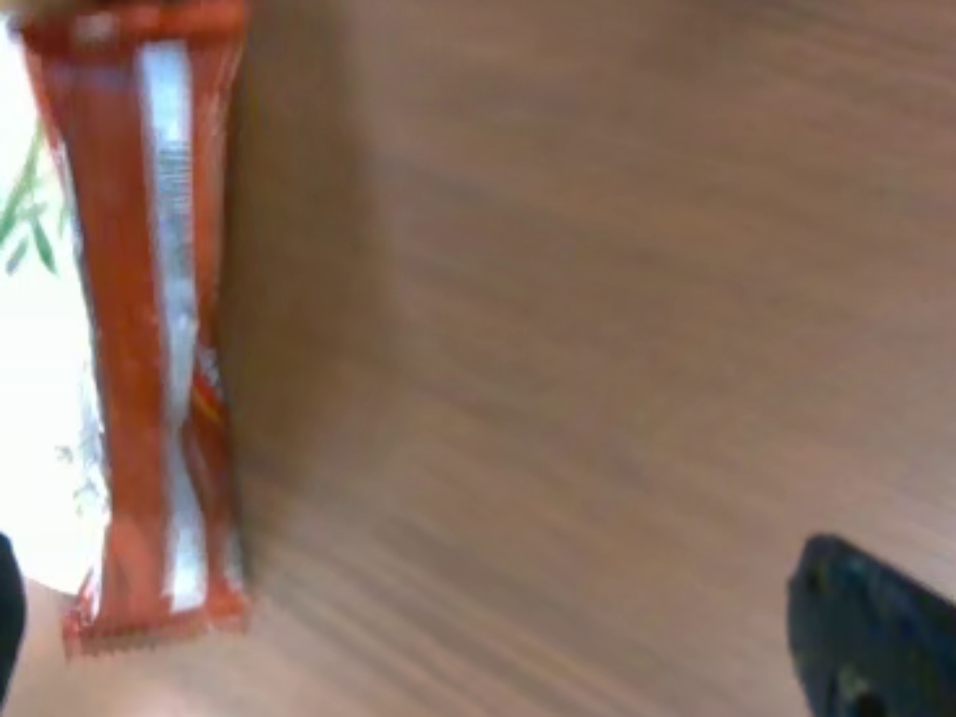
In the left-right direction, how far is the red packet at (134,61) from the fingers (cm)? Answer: left by 6.3
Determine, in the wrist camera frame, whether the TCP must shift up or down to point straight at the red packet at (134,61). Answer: up
